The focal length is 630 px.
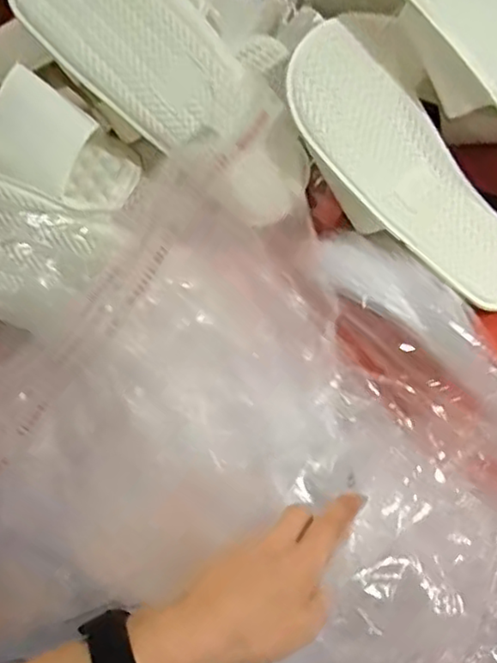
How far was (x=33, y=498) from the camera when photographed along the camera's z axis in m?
0.49

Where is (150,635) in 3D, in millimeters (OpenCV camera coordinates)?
(-53, 163, 316)

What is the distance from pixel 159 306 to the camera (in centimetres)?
49.2

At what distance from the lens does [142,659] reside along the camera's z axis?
0.31 meters

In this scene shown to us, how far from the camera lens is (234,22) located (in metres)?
0.74

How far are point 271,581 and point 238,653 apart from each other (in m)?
0.04

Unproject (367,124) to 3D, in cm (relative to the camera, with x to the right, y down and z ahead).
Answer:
(11.1, -16.5, 62.2)

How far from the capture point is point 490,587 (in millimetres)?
430

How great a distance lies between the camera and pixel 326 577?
1.200ft

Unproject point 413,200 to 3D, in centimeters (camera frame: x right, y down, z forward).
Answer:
(15.3, -10.5, 61.3)

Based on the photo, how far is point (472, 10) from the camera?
0.59m

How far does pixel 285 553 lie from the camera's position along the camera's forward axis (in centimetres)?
36.3

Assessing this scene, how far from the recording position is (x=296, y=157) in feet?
2.12
